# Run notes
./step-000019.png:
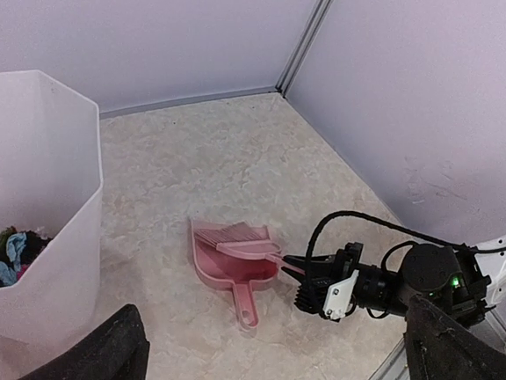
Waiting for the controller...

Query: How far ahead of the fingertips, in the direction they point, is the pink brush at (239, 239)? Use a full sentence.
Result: The axial distance from the jaws to the pink brush at (239, 239) is 36.1 cm.
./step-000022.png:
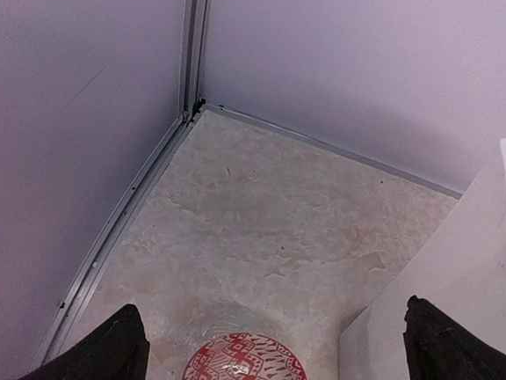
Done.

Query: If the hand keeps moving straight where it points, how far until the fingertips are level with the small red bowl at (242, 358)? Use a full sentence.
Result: Only counting the approach direction, the small red bowl at (242, 358) is forward of the fingertip plane by 9.4 cm.
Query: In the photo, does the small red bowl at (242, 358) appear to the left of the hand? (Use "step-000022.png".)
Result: yes
